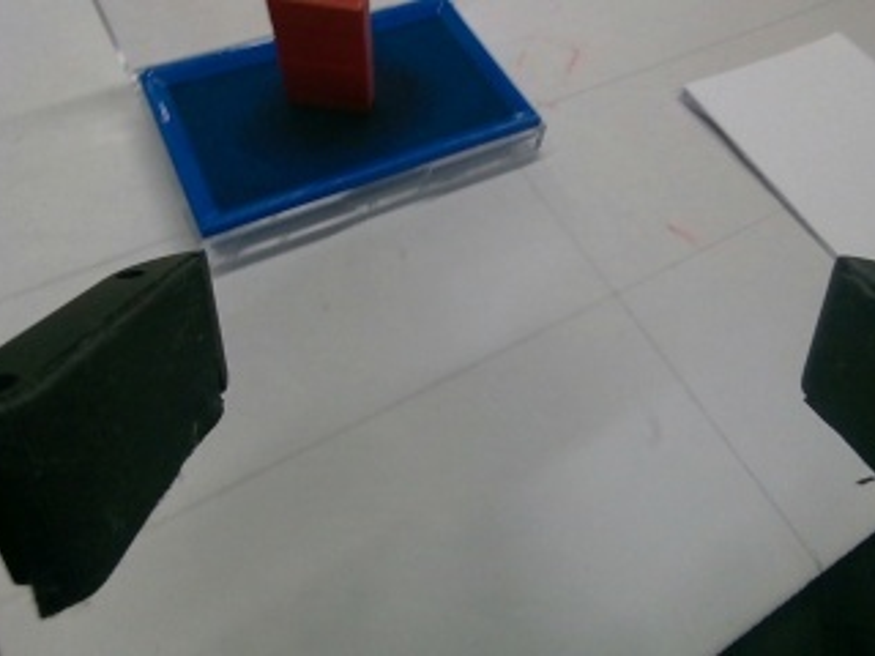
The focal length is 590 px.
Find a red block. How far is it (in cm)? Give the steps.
Pixel: (321, 47)
Edges: (280, 56), (373, 56)
Span in pixels = 373 - 280 = 93 px
Physical span ≈ 3.2 cm
Distance = focal length · physical span / span in pixels = 590 · 3.2 / 93 = 20.3 cm
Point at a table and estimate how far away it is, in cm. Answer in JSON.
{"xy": [550, 56], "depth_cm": 27.2}
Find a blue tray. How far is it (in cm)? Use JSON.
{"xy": [337, 132], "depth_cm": 21.9}
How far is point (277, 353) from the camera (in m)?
0.190
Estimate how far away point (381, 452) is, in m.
0.178
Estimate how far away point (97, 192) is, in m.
0.213
